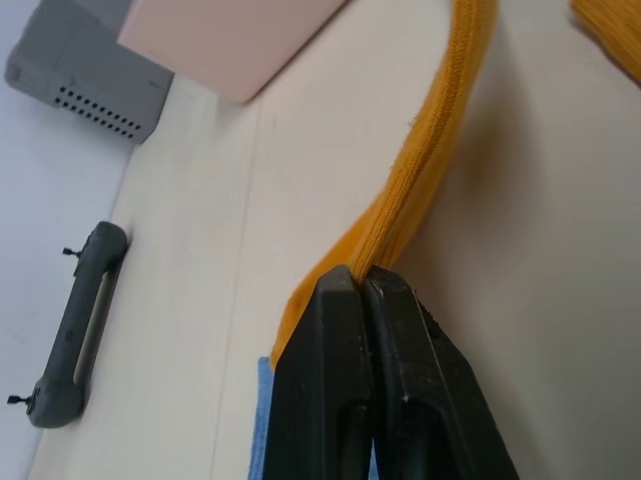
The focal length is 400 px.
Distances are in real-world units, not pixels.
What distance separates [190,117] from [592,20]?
436mm

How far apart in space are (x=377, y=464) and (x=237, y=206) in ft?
0.776

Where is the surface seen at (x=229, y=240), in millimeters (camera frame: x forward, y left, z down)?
(271, 62, 2)

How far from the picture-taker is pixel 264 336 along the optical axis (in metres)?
0.198

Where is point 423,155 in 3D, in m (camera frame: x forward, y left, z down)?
(0.101, -0.026, -0.021)

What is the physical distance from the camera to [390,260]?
101 mm

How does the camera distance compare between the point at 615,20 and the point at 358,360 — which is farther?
the point at 615,20

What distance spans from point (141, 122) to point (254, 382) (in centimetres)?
51.7

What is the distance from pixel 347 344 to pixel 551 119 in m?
0.100

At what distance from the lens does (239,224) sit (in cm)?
26.9

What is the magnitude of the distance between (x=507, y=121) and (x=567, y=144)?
21 mm

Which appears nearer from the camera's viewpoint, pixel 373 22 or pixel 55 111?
pixel 373 22

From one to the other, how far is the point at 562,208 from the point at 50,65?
0.620 meters

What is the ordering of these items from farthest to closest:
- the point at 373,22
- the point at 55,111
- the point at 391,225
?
the point at 55,111 > the point at 373,22 > the point at 391,225

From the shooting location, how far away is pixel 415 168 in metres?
0.098

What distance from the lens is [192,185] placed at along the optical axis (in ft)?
1.248

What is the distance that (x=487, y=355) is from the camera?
0.353 ft

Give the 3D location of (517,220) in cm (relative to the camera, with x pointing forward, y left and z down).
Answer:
(11.4, -5.7, -0.5)

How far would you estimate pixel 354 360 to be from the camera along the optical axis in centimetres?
6.0

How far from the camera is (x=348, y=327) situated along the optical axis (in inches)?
2.61

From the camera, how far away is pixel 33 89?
1.699 feet

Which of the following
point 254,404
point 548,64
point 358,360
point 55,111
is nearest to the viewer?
point 358,360

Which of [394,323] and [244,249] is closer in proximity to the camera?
[394,323]
